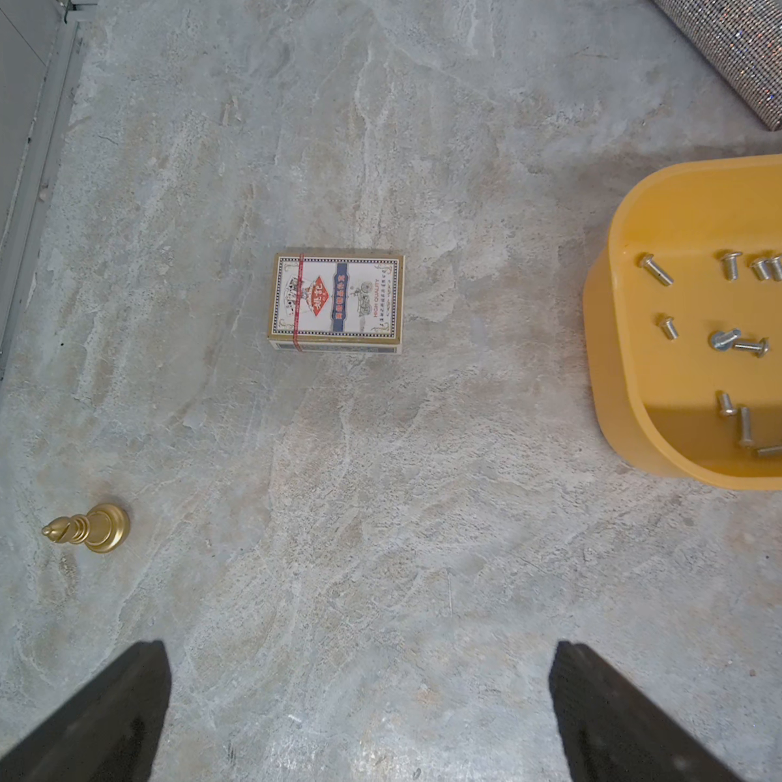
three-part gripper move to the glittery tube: 25.0 cm right, 15.8 cm up, 28.6 cm forward
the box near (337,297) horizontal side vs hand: left
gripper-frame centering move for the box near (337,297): 1.7 cm left, 2.1 cm up
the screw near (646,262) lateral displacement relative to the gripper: 18.3 cm right
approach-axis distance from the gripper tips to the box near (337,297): 22.1 cm
